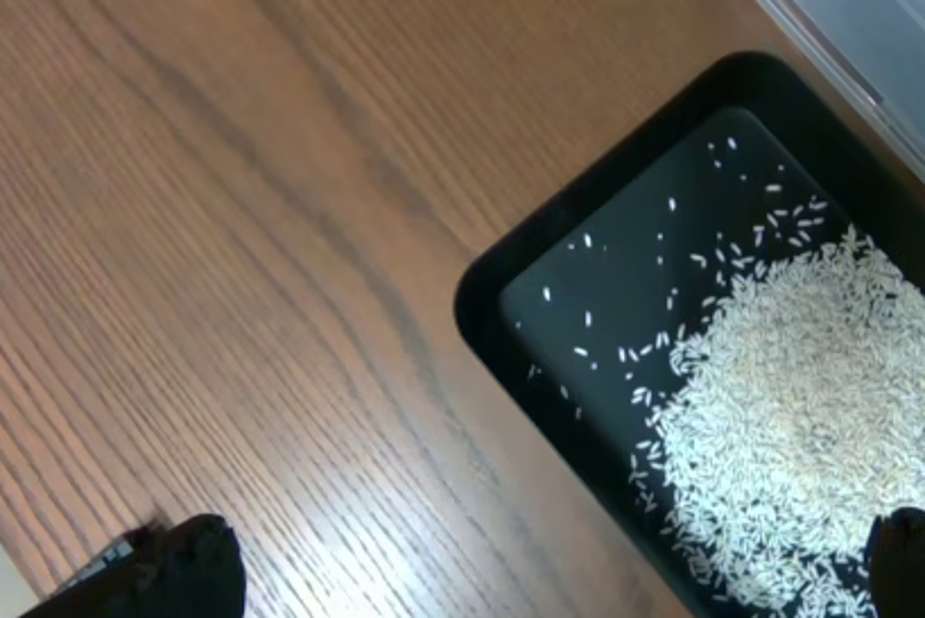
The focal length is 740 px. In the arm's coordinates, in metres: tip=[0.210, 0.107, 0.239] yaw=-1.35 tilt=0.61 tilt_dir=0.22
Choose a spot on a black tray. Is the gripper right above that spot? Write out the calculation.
Black tray: pixel (672, 200)
Where the gripper would land: (546, 445)
Gap right in the picture ≈ 0.059 m
Gap up in the picture ≈ 0.116 m
Picture right, in the arm's axes = (cos(yaw), sin(yaw)) = (cos(-1.35), sin(-1.35)) = (0.219, -0.976)
Picture up, in the arm's axes = (-sin(yaw), cos(yaw)) = (0.976, 0.219)
Move = gap right · picture right + gap up · picture up = 0.059 · (0.219, -0.976) + 0.116 · (0.976, 0.219) = (0.126, -0.032) m
New position = tip + move = (0.210, 0.107) + (0.126, -0.032) = (0.336, 0.075) m
Length of the move = √(0.126² + (-0.032)²) = 0.130 m
Lined up (within 0.02 m)? 0.130 ≥ 0.02, so no
